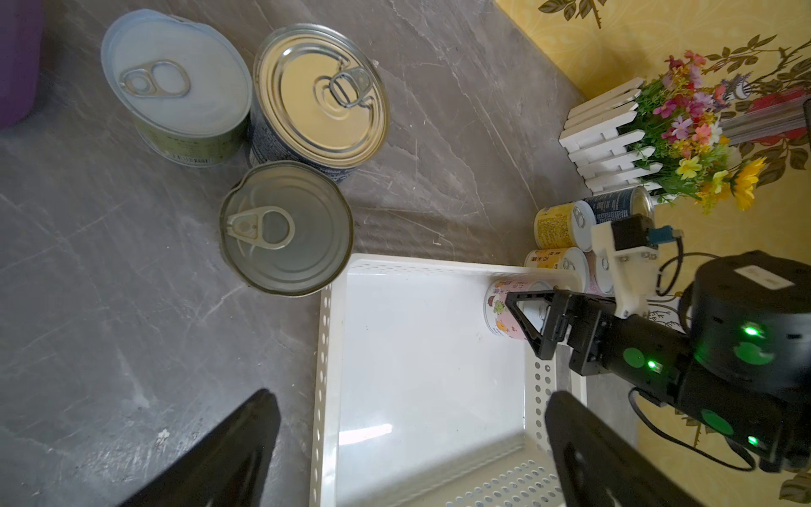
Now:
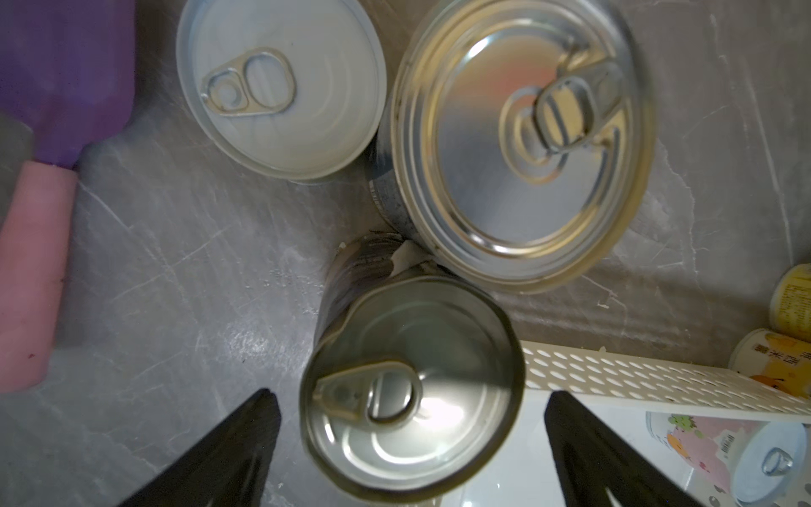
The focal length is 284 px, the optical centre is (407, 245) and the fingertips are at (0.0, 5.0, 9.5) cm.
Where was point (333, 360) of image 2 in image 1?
[238, 206]
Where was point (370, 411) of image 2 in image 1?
[264, 237]
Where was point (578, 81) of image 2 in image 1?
[347, 75]
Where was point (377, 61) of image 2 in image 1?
[242, 66]
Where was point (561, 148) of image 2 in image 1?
[347, 104]
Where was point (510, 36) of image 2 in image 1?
[310, 53]
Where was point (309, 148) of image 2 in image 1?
[203, 119]
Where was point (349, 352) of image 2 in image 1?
[247, 202]
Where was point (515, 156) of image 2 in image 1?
[325, 107]
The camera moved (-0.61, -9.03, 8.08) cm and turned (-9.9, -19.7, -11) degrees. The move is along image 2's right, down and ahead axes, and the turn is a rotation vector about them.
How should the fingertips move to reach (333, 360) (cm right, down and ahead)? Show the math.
Same point in image 1: (238, 206)
Lens distortion: small
Without the rotation = (238, 206) rotated by (9.9, 19.7, 11) degrees = (360, 142)
Disparity in y = 142 - 360 = -218 px
Pixels from centre = 142 - 245 = -103 px
Depth = (focal length * move down - pixels from centre * move ahead) / disparity = (284 * (-9.03) - (-103) * 8.08) / (-218) = (-2564.52 - (-832.24)) / (-218) = -1732.28 / (-218) = 7.9 cm
Right of the camera ~ -2.1 cm
Down from the camera ~ 3.0 cm
Offset = (right, down, depth) - fingertips = (-2.1, 3.0, 7.9) - (0.0, 5.0, 9.5) = (-2.1, -2.0, -1.6) cm
Would the fingertips close on that exact spot? no
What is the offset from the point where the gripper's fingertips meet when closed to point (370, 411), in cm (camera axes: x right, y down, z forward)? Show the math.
Same point in image 1: (264, 237)
Lens distortion: small
Without the rotation = (264, 237) rotated by (9.9, 19.7, 11) degrees = (378, 174)
Disparity in y = 174 - 411 = -237 px
Pixels from centre = 174 - 245 = -71 px
Depth = (focal length * move down - pixels from centre * move ahead) / disparity = (284 * (-9.03) - (-71) * 8.08) / (-237) = (-2564.52 - (-573.68)) / (-237) = -1990.84 / (-237) = 8.4 cm
Right of the camera ~ -1.1 cm
Down from the camera ~ 4.6 cm
Offset = (right, down, depth) - fingertips = (-1.1, 4.6, 8.4) - (0.0, 5.0, 9.5) = (-1.1, -0.4, -1.1) cm
Would the fingertips close on that exact spot? yes
